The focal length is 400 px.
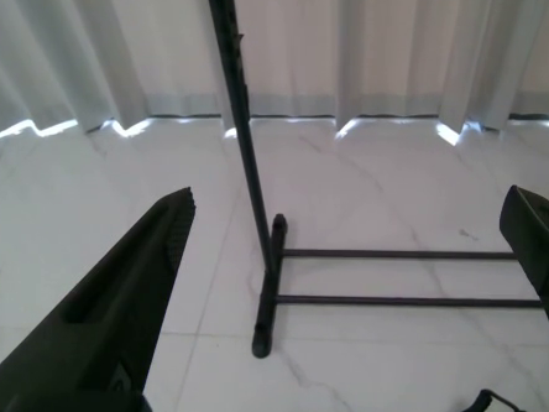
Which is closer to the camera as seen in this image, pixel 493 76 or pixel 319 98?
pixel 493 76

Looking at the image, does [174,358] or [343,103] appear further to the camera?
[343,103]

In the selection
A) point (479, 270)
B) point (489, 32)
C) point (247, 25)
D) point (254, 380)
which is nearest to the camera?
point (254, 380)

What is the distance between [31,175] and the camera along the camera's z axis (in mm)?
1455

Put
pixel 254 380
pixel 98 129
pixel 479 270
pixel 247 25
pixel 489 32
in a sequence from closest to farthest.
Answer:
pixel 254 380 < pixel 479 270 < pixel 489 32 < pixel 247 25 < pixel 98 129

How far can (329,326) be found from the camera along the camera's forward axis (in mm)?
901

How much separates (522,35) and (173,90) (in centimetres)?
121.0

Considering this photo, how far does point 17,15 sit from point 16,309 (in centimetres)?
94.2

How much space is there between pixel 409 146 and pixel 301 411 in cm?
96.2

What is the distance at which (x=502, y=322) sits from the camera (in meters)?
0.854

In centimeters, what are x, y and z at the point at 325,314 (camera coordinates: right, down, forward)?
(12.3, 25.4, 92.4)

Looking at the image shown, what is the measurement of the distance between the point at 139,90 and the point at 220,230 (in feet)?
2.429

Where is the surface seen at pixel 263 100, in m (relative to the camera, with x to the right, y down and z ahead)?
(-0.033, -0.401, 1.544)

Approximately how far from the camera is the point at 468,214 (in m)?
1.107

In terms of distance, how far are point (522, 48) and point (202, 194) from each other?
3.590 feet

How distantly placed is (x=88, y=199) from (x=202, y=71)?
590mm

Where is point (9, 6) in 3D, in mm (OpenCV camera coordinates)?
(-823, -624, 1342)

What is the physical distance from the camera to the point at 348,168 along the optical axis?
4.318 ft

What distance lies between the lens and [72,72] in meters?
1.476

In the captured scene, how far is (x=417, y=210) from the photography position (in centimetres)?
114.2

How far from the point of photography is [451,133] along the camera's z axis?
141.5 cm

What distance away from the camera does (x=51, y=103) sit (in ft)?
5.204

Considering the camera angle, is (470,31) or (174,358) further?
(470,31)
